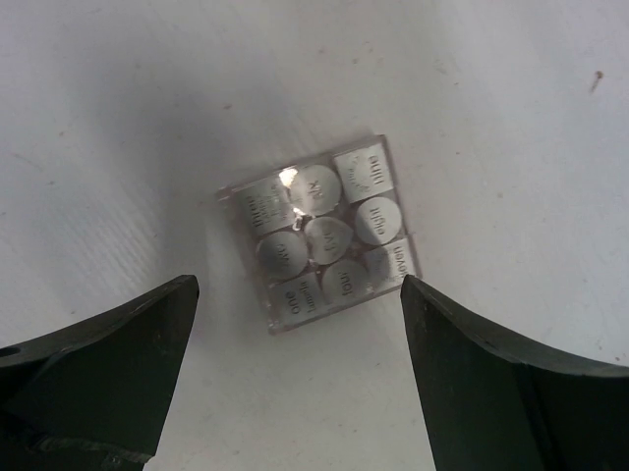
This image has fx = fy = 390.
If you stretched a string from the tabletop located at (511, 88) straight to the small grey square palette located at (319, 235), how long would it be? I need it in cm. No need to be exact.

The distance is about 11 centimeters.

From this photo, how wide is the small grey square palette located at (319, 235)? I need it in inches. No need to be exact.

It measures about 3 inches.

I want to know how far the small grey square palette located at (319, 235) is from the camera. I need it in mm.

Roughly 158 millimeters.

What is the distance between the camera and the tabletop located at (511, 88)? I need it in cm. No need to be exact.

Depth: 17 centimeters.

